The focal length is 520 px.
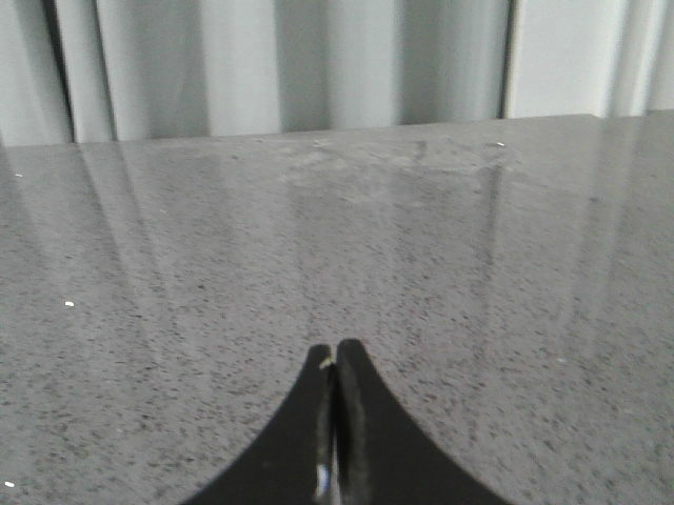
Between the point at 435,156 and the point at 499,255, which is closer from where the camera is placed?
the point at 499,255

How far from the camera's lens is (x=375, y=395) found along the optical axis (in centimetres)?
8.8

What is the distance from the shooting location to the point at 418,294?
321 millimetres

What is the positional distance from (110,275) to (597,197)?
395mm

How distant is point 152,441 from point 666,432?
21.4 cm

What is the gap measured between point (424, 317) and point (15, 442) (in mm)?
209

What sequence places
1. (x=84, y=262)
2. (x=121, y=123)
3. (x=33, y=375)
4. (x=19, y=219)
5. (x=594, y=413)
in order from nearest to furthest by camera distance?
(x=594, y=413) → (x=33, y=375) → (x=84, y=262) → (x=19, y=219) → (x=121, y=123)

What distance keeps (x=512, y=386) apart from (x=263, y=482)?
20.4cm

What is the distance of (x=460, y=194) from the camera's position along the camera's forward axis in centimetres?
47.1

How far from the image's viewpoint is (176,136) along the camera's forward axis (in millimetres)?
722

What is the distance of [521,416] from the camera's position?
22.6 cm

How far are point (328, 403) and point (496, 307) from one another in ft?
0.778

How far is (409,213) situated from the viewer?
17.19 inches

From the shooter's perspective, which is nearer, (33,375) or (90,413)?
(90,413)

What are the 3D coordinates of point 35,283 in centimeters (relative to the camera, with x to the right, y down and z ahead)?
(-20.5, 3.0, 36.0)

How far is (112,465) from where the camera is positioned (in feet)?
0.703

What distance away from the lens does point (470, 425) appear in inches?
8.77

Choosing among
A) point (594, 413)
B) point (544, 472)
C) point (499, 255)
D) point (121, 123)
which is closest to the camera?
point (544, 472)

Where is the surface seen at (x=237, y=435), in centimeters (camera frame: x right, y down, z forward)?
(-4.1, 8.4, 22.5)

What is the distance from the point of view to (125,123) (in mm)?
705

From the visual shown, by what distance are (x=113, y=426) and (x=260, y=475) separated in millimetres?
197

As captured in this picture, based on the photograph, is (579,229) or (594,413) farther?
(579,229)

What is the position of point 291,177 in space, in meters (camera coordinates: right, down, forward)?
(-0.044, -0.066, 0.539)
